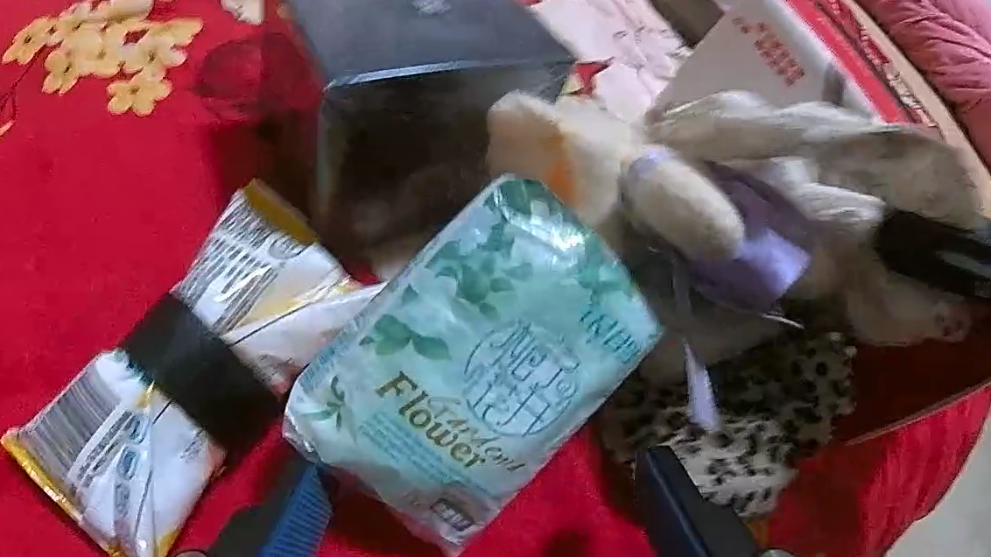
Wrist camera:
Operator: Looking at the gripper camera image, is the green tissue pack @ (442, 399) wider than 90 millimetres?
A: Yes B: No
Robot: B
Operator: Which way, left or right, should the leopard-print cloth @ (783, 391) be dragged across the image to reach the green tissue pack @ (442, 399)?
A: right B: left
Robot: B
